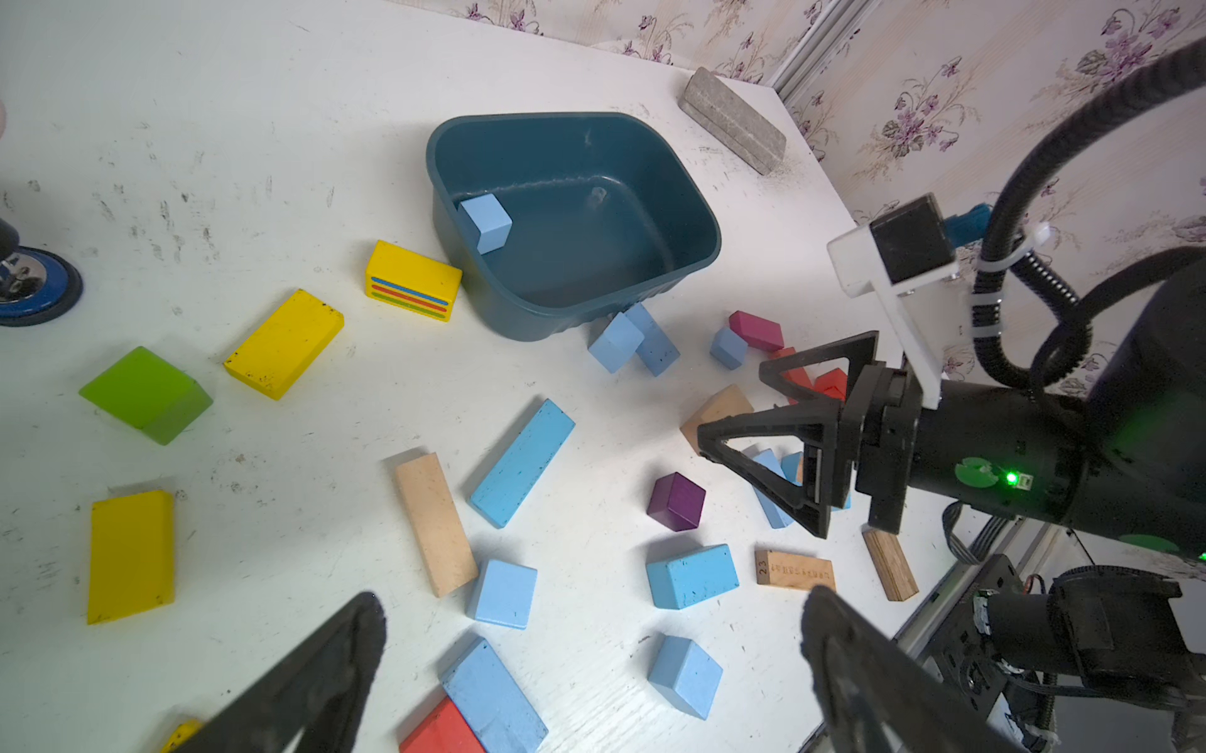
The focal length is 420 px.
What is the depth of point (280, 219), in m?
0.291
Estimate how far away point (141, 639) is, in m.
0.193
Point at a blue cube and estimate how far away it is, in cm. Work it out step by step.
Pixel: (500, 602)
Endpoints: (474, 587), (532, 599)
Span in the image = sqrt((532 - 474)^2 + (599 - 587)^2) = 59 px
True span ≈ 3.3 cm
Distance from the camera = focal length * true span / span in the image = 420 * 3.3 / 59 = 23.5 cm
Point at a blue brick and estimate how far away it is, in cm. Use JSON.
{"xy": [496, 710], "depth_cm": 22.8}
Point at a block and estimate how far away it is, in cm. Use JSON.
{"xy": [140, 390], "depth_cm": 20.3}
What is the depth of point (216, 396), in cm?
23.9
